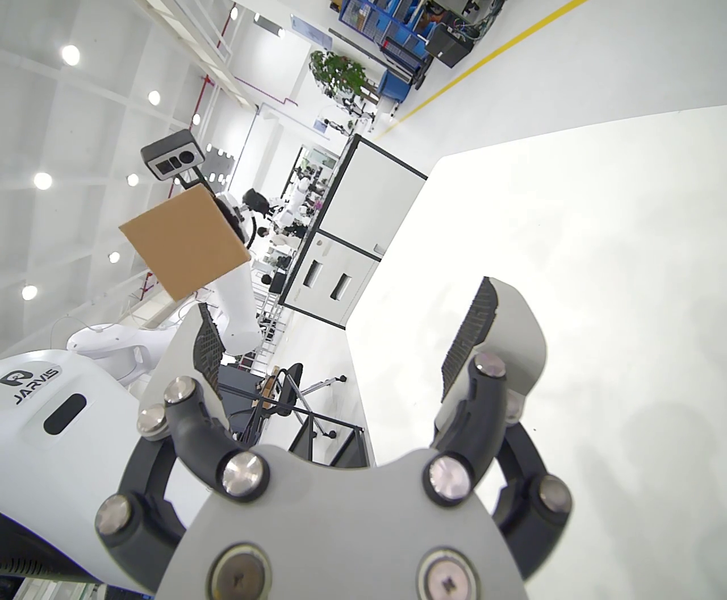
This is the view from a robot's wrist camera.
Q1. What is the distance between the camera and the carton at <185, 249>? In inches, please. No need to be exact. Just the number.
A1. 10

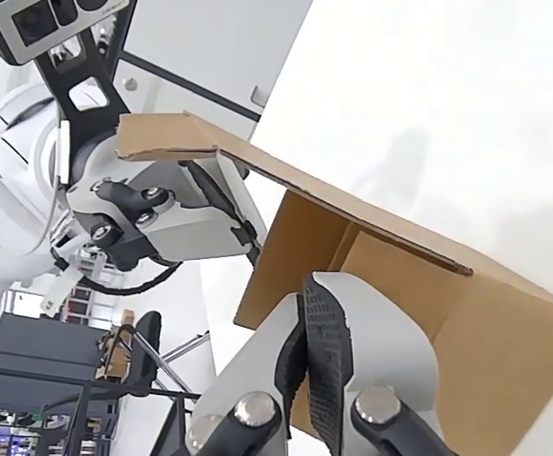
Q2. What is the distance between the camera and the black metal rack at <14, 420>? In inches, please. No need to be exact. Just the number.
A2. 168

